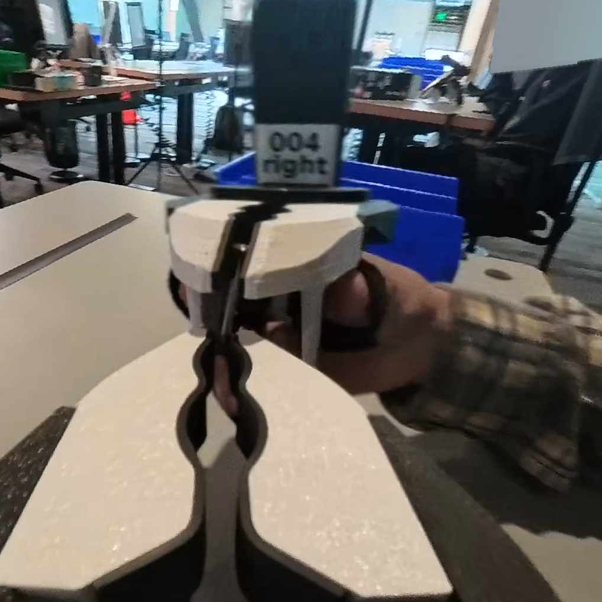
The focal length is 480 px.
more distant of the thin dark screw at column 227, row 313 / the plaid sleeve at column 581, row 392: plaid sleeve
the surface at column 127, row 44 distance from lens (meters): 3.96
deeper of the surface at column 499, row 196 and the surface at column 137, row 81: surface at column 137, row 81
